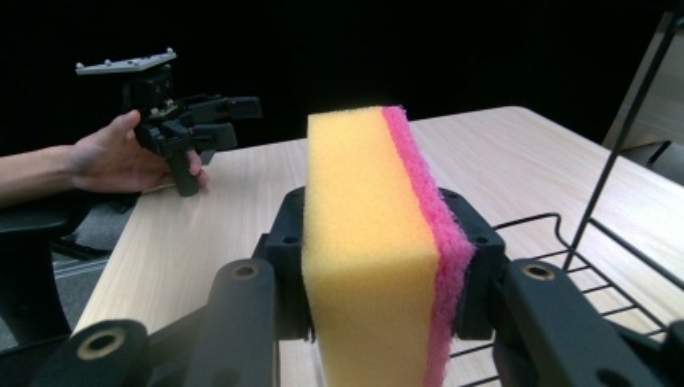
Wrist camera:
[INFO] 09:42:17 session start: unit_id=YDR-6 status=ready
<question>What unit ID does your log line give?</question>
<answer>The log line gives the unit ID as YDR-6.</answer>
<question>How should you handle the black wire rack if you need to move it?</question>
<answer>Grip a sturdy wire and lift it steadily.</answer>
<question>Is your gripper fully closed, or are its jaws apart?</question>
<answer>The jaws are apart, closed only as far as the thing between them allows.</answer>
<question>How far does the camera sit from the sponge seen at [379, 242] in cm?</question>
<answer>Roughly 5.7 centimetres.</answer>
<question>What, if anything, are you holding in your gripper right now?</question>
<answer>I'm holding a yellow sponge with a pink scrubbing side.</answer>
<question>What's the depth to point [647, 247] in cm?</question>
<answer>Roughly 30.0 centimetres.</answer>
